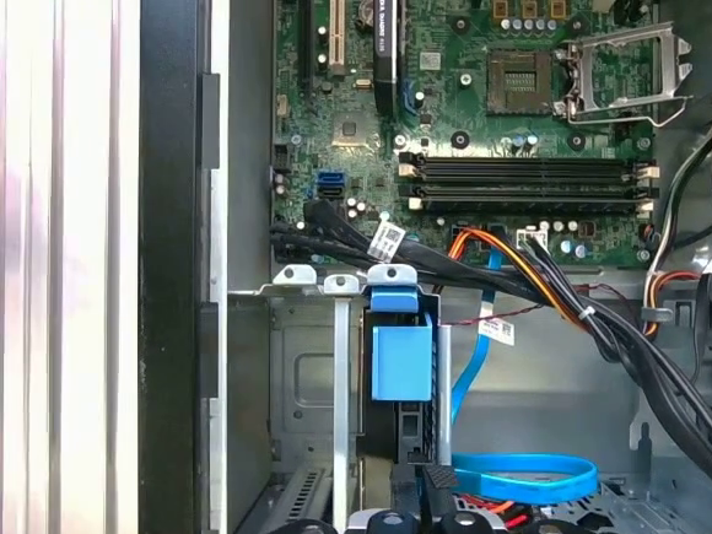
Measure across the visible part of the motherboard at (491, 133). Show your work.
True span ≈ 24.2 cm
Edges: (276, 133), (652, 133)
Span in pixels = 652 − 276 = 376 px
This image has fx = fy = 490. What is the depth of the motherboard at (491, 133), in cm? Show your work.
Distance from the camera = focal length × true span ÷ span in pixels = 490 × 24.2 ÷ 376 = 31.5 cm
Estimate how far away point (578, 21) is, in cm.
31.2
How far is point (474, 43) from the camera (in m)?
0.313
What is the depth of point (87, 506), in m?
0.158
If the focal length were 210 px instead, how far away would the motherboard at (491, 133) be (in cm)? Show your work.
Distance from the camera = focal length × true span ÷ span in pixels = 210 × 24.2 ÷ 376 = 13.5 cm
